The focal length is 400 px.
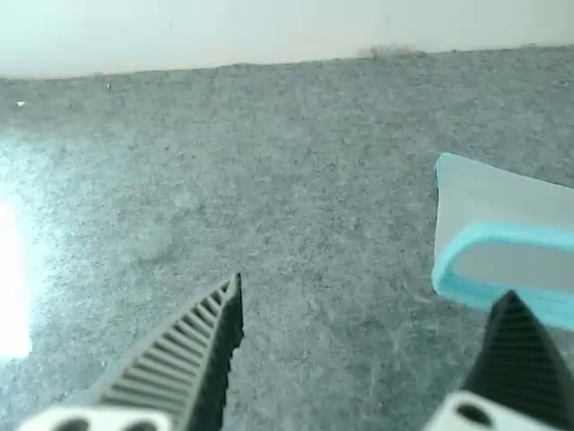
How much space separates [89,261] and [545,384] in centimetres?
28.6

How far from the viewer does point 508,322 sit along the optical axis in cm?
9.8

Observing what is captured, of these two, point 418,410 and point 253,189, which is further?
point 253,189

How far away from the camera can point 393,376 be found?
0.229 meters

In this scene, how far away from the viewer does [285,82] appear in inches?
14.29

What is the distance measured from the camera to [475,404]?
2.80 inches

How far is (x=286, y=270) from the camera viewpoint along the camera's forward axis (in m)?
0.270

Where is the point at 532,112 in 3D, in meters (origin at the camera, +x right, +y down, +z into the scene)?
(0.190, -0.083, 0.313)

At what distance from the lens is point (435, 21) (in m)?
0.369

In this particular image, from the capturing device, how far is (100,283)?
0.281m

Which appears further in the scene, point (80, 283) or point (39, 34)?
point (39, 34)

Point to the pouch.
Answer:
(503, 237)

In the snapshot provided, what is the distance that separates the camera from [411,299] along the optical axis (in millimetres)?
250

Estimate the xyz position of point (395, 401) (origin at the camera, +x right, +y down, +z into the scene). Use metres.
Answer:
(0.060, 0.100, 0.223)

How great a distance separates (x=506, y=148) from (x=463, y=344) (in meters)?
0.152

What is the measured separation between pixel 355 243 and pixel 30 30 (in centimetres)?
39.7

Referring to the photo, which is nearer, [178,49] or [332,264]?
[332,264]

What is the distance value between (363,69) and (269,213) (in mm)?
165
